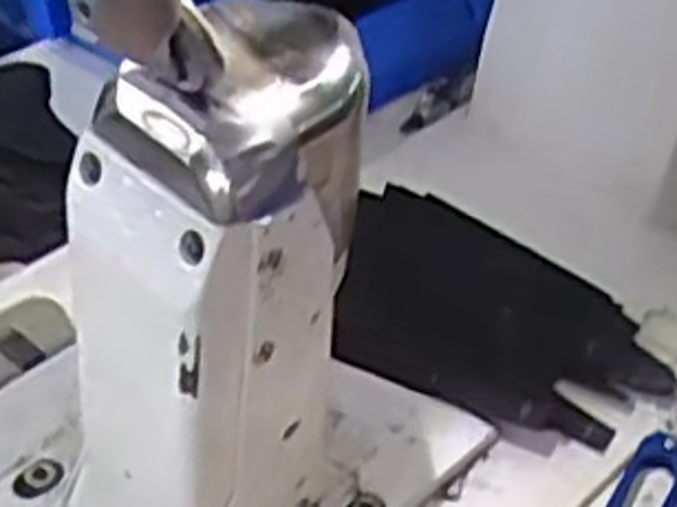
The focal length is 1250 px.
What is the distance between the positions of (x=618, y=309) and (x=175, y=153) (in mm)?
258

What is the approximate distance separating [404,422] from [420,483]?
2.5 centimetres

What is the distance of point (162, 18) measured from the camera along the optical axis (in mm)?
269

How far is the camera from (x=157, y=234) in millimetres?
310

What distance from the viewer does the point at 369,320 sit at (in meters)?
0.469

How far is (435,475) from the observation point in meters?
0.436

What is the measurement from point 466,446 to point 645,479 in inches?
2.59

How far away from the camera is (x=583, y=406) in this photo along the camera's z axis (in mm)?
467

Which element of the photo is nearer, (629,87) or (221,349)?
(221,349)

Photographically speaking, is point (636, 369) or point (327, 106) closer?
point (327, 106)

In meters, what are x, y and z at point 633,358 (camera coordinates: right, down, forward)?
(0.115, 0.041, 0.480)

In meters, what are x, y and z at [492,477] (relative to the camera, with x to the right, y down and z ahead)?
(0.055, 0.080, 0.442)

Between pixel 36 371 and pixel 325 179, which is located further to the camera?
pixel 36 371

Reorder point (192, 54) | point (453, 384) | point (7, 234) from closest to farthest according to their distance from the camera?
point (192, 54), point (453, 384), point (7, 234)

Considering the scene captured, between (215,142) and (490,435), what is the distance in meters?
0.195

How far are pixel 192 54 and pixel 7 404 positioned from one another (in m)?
0.216

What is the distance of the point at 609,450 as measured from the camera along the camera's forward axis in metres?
0.452

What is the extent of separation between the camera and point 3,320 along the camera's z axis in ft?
1.601

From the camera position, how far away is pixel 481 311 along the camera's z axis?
48.4 centimetres

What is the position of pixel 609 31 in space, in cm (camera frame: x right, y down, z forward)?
(12.3, -10.1, 56.5)

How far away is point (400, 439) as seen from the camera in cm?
44.1

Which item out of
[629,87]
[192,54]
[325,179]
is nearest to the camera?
[192,54]

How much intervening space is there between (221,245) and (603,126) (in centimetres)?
41.4
